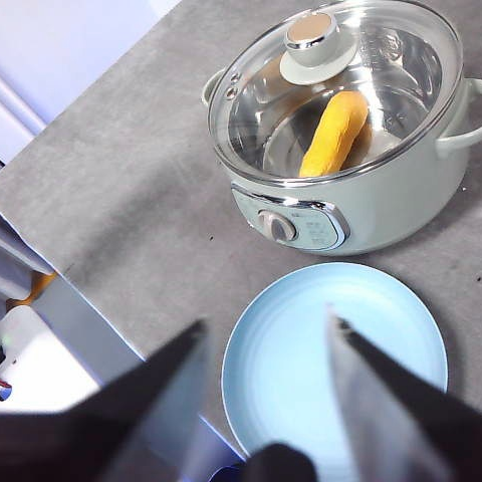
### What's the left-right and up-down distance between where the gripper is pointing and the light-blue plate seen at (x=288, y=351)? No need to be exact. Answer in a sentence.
Jog 1 inch right and 7 inches down.

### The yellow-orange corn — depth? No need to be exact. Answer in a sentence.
The yellow-orange corn sits about 18 inches away.

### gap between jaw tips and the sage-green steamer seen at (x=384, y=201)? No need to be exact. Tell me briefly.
My estimate: 11 inches.

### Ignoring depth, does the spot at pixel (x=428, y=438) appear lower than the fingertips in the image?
Yes.

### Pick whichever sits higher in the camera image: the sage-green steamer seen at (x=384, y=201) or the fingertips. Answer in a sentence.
The sage-green steamer seen at (x=384, y=201) is higher in the camera image.

